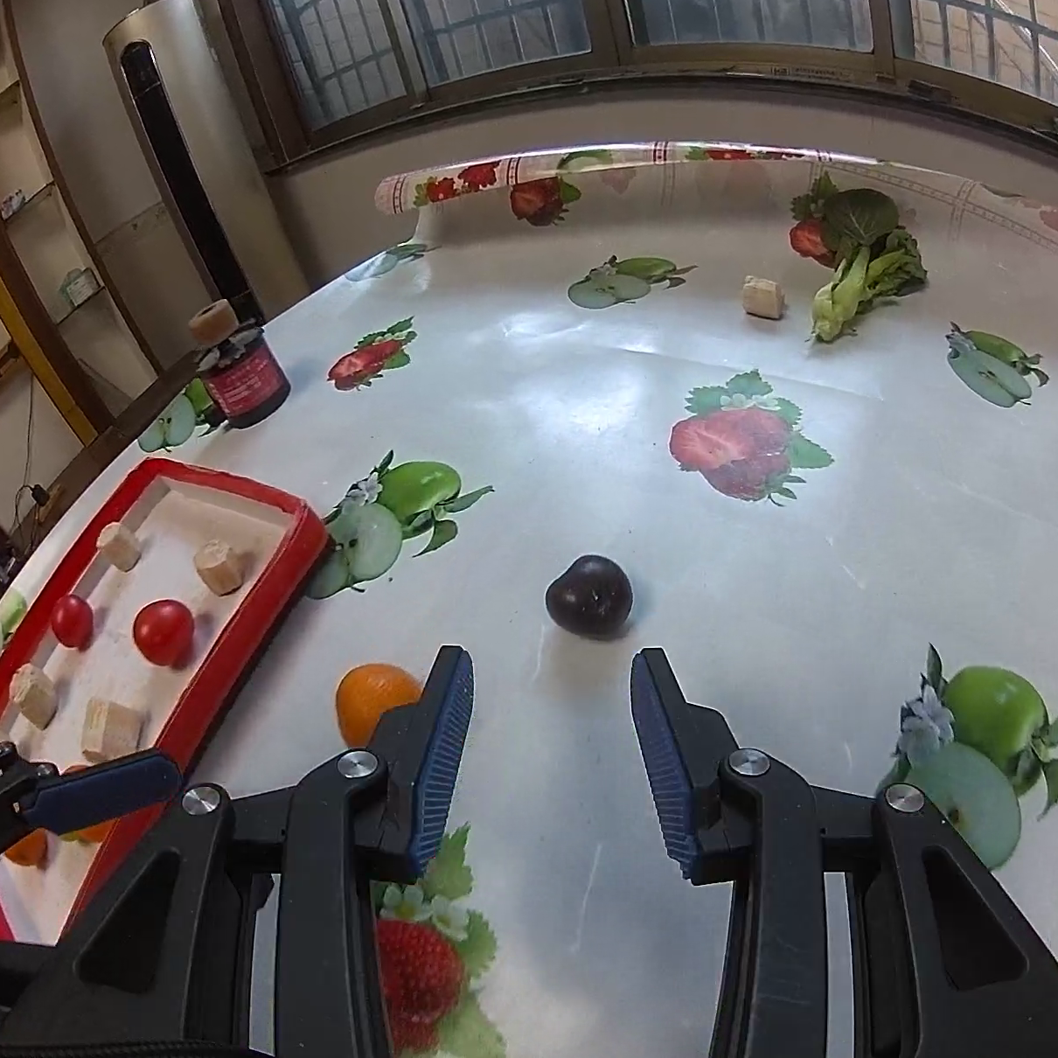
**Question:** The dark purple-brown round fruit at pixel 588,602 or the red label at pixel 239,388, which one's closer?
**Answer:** dark purple-brown round fruit

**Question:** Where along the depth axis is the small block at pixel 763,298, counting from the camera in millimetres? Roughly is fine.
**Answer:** 290

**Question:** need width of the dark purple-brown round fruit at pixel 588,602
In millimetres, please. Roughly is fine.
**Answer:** 28

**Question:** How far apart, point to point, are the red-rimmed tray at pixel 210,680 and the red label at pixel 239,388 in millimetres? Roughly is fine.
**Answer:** 233

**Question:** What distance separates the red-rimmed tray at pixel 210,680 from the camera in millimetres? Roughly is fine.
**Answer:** 177

